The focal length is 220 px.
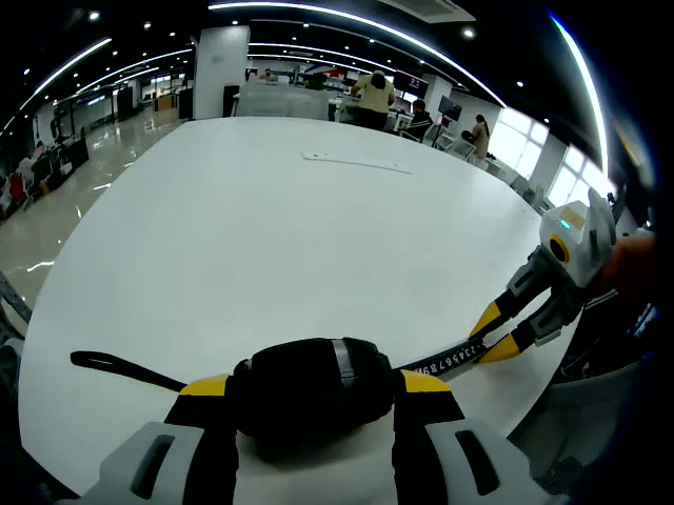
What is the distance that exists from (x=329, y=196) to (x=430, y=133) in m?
3.740

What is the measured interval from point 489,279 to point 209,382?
14.94 inches

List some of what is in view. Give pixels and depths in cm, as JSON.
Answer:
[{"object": "case", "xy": [311, 392], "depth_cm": 7.8}]

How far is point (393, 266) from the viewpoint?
261mm

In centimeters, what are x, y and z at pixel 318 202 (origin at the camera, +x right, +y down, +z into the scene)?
(-1.0, -9.9, 32.9)

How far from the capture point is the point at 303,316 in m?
0.193

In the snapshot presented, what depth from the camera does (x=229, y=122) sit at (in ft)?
2.228

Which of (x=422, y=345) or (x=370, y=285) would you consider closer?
(x=422, y=345)

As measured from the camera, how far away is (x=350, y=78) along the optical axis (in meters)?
4.367

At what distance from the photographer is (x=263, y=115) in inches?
36.37

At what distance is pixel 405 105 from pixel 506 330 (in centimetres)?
502.1

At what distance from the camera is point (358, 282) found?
0.232m

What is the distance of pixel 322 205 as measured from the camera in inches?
12.83

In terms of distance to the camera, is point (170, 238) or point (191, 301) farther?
point (170, 238)

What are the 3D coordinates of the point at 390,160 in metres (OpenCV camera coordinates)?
(0.195, -0.321, 0.593)

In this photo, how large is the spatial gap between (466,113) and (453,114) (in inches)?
33.44

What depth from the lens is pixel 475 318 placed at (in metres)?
0.226

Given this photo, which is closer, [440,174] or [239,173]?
[239,173]
